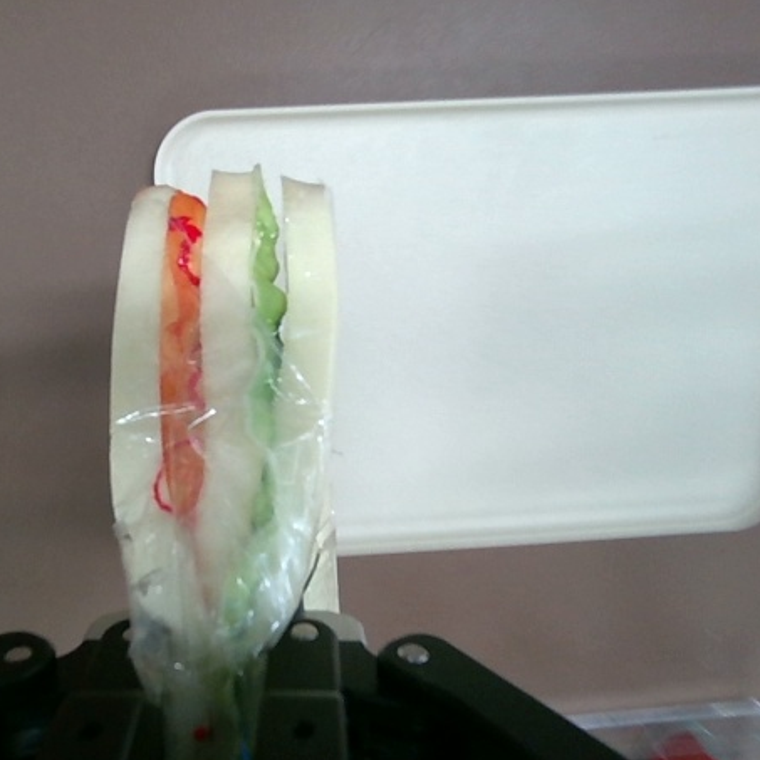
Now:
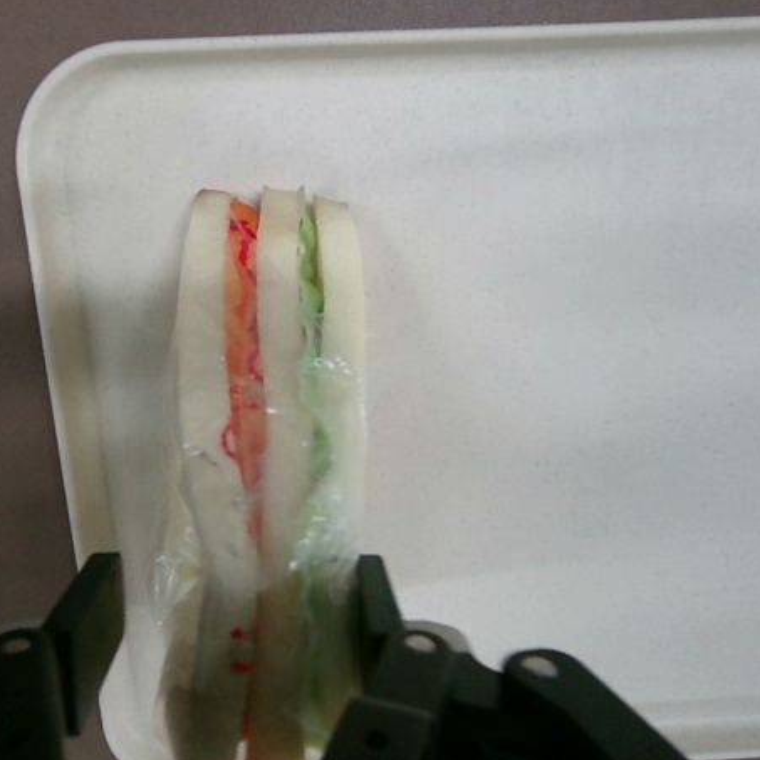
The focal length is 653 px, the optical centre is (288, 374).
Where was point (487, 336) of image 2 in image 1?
[414, 272]
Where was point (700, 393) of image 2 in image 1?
[540, 306]
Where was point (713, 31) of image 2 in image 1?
[529, 102]
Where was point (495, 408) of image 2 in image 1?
[421, 315]
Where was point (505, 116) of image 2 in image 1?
[419, 148]
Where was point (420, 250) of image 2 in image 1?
[374, 222]
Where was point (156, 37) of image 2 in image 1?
[229, 107]
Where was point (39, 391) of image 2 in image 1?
hidden
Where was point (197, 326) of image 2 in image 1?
moved
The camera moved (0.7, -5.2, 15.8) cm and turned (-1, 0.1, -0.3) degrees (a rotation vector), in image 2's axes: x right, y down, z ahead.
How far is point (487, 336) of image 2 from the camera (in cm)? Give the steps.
In image 1: (414, 272)
Lens distortion: small
Corrected for the turn = (414, 272) rotated by (1, -0.1, 0.3) degrees = (414, 261)
Parallax in y = 261 - 336 = -75 px
Pixels from centre = 261 - 374 = -113 px
Depth = (focal length * move down - pixels from centre * move ahead) / parallax = (653 * (-5.2) - (-113) * 15.8) / (-75) = (-3395.6 - (-1785.4)) / (-75) = -1610.2 / (-75) = 21.5 cm
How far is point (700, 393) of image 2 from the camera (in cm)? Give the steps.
In image 1: (540, 306)
Lens distortion: small
Corrected for the turn = (540, 306) rotated by (1, -0.1, 0.3) degrees = (540, 296)
Parallax in x = 540 - 700 = -160 px
Pixels from centre = 540 - 288 = 252 px
Depth = (focal length * move right - pixels from centre * move ahead) / parallax = (653 * 0.7 - 252 * 15.8) / (-160) = (457.1 - 3981.6) / (-160) = -3524.5 / (-160) = 22.0 cm
